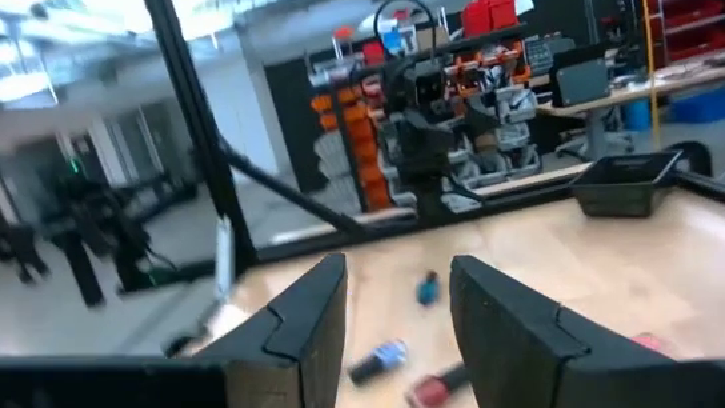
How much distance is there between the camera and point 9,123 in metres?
3.410

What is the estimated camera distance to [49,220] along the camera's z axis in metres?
0.625

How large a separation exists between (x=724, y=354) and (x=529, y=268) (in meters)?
0.195

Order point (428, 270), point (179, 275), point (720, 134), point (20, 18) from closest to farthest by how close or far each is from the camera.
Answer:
point (428, 270) → point (179, 275) → point (720, 134) → point (20, 18)

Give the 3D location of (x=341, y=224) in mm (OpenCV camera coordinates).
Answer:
(-36, 36, 759)

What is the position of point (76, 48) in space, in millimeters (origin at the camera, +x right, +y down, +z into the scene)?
(-2430, -1320, 3551)

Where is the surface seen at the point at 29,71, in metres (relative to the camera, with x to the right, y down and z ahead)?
(-2.761, -1.102, 3.462)

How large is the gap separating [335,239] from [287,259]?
0.086 m

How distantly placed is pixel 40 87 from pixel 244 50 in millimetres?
1724

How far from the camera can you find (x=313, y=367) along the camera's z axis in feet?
0.217

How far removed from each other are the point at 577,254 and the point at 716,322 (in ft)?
0.520

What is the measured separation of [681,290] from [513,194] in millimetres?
353

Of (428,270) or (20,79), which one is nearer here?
(428,270)

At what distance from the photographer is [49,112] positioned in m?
3.542

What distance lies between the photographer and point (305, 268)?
654 millimetres

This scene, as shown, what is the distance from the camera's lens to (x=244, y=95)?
3.751 metres

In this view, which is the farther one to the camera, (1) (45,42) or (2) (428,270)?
(1) (45,42)

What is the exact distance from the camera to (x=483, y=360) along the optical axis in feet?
0.281

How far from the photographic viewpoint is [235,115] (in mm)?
3777

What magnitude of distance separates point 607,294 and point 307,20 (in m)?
3.613

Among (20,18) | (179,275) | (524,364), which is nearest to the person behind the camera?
(524,364)

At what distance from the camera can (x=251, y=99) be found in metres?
3.764
